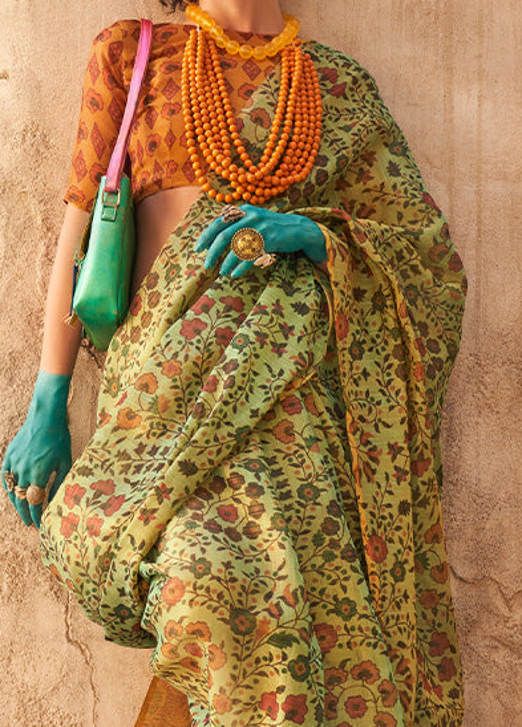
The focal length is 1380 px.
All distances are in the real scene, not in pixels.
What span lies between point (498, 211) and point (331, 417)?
1.96 ft

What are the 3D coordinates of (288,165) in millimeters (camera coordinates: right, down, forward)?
(38, -276, 1946)

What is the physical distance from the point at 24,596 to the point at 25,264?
0.52 meters

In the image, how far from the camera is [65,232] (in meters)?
2.01

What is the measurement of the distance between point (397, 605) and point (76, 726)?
0.59 metres

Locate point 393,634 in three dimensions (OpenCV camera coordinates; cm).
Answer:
(18, 36, 182)

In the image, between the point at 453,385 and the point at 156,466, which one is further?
the point at 453,385

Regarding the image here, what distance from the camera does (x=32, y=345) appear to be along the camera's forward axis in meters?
2.16

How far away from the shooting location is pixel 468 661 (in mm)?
2181

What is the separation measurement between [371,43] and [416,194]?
0.34 meters

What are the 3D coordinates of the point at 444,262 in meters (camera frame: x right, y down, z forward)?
(0.26, -0.15, 2.02)

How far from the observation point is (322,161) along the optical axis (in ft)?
6.49

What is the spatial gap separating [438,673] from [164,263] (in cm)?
70

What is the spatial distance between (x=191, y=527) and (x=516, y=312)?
817 millimetres

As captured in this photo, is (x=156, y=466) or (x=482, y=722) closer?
(x=156, y=466)

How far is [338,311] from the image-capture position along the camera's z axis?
188 centimetres

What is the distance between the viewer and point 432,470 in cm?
197

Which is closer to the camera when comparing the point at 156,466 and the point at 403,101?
the point at 156,466

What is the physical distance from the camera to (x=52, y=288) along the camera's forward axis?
6.61 ft

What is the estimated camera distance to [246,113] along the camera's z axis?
1.96 meters

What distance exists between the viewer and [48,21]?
2.20 meters
